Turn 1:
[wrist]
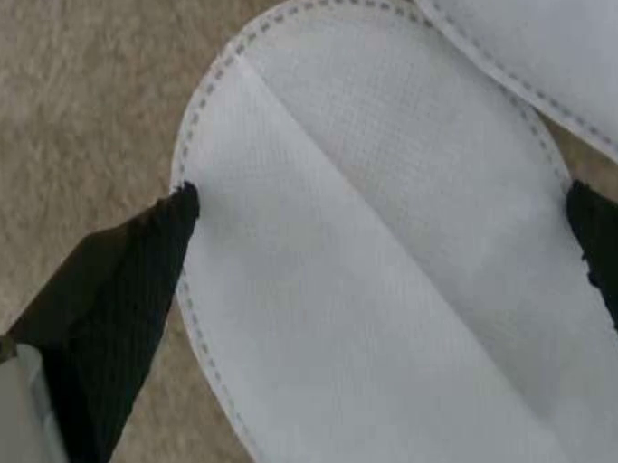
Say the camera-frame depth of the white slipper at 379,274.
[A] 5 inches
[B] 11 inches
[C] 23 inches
A
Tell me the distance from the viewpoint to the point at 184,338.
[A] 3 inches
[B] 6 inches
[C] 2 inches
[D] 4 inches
B
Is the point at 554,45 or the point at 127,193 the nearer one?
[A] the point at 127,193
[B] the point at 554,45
B
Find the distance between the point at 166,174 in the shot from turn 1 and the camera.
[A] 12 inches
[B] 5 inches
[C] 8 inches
B
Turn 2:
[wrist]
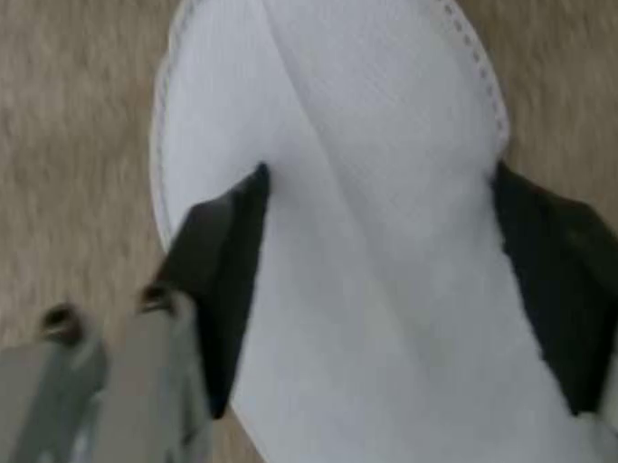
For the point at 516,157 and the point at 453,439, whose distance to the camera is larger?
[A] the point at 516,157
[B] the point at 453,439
B
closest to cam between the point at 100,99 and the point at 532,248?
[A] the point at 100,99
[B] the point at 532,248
B
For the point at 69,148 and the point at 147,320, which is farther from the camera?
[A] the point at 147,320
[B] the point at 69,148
B
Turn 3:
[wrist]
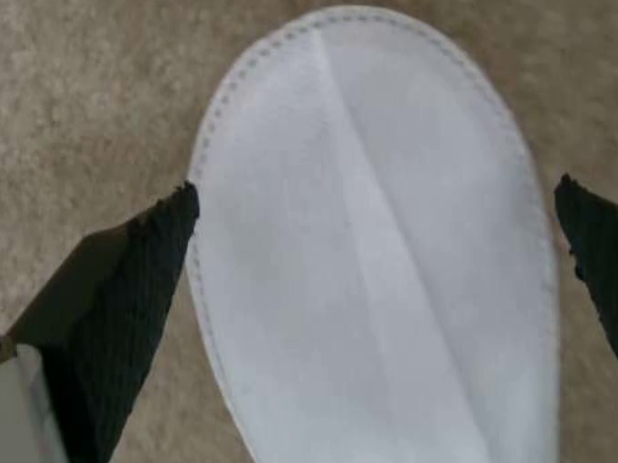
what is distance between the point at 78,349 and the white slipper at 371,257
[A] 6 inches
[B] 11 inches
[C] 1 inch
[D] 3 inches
D
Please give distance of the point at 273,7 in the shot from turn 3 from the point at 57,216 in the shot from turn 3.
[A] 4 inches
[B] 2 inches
A
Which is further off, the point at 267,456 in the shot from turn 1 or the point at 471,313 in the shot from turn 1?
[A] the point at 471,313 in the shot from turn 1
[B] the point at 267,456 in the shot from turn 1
B
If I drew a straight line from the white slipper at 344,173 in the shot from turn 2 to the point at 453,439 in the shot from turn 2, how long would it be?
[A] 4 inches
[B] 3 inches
B
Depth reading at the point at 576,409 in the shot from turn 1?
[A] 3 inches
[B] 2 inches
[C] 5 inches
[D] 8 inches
C
